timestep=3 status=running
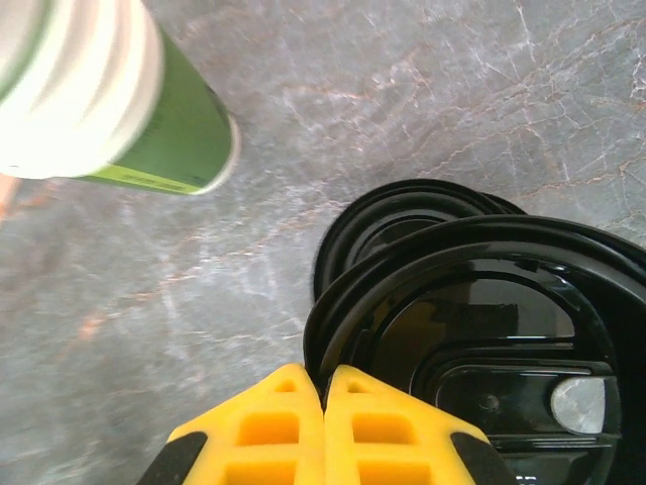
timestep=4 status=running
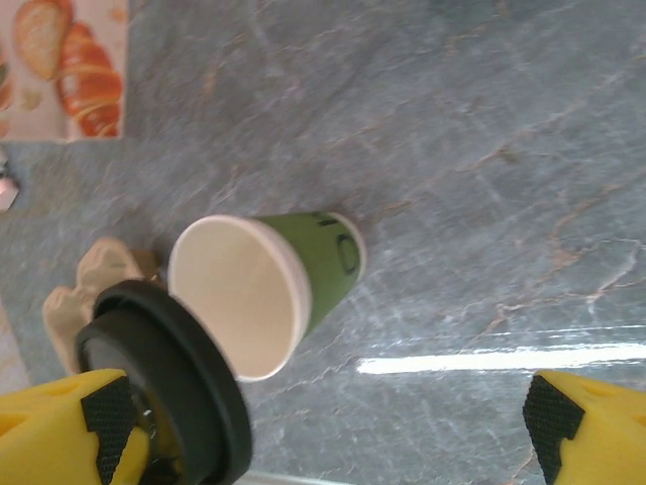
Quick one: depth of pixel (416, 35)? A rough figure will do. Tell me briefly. Approximately 0.24 metres.
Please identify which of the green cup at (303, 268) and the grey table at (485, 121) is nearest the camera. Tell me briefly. The green cup, it seems.
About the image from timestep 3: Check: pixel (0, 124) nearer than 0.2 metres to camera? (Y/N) Y
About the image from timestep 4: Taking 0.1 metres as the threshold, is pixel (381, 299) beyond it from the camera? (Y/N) Y
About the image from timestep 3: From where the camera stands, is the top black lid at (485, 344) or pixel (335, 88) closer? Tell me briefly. Going with the top black lid at (485, 344).
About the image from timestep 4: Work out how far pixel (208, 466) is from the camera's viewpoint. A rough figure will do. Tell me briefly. Around 0.14 metres.
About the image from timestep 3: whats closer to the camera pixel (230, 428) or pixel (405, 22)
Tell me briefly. Pixel (230, 428) is nearer.
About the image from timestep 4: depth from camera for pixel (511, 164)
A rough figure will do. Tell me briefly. 0.23 metres, roughly.
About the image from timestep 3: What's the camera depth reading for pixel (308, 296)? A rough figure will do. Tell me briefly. Its depth is about 0.23 metres.
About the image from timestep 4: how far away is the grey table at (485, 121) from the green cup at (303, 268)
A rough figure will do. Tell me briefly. Just about 0.14 metres.
